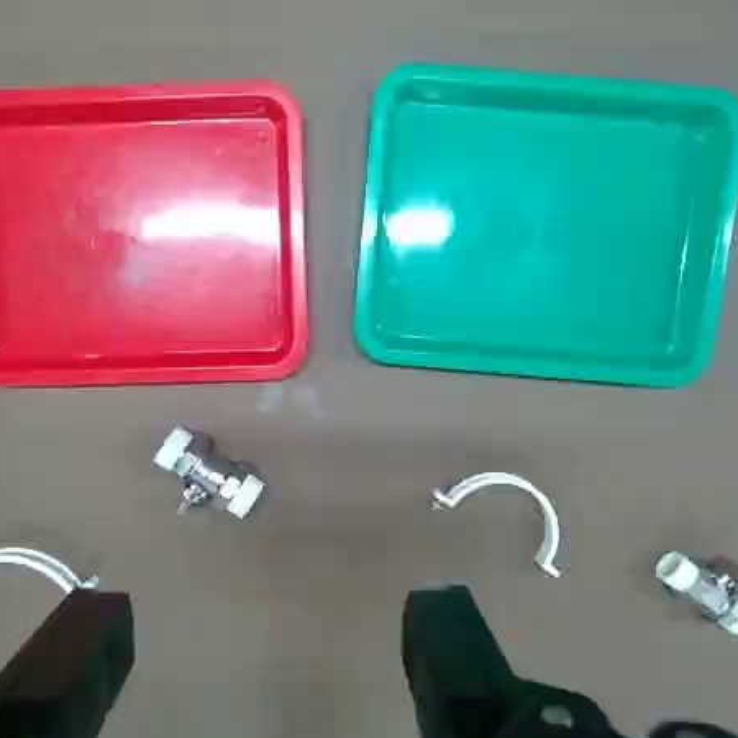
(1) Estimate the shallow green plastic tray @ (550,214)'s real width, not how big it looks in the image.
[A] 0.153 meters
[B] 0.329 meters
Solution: B
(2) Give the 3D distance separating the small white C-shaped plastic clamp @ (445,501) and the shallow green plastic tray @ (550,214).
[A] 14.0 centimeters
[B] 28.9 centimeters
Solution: B
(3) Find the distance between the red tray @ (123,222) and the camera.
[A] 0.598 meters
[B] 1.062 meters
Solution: A
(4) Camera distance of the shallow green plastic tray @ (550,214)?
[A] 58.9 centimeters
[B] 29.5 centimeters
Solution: A
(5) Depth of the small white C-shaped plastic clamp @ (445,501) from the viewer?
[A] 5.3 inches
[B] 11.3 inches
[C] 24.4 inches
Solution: C
